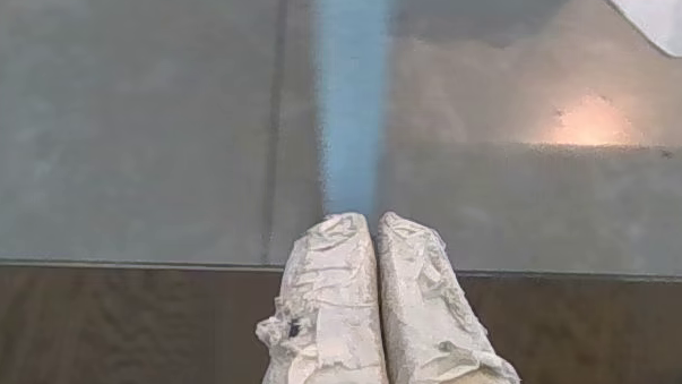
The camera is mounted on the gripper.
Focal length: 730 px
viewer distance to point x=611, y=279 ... 71.4 cm
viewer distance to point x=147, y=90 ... 80.6 cm
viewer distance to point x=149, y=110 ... 79.4 cm
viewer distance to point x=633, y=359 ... 67.8 cm
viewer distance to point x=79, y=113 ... 79.2 cm
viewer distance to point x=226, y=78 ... 81.3 cm
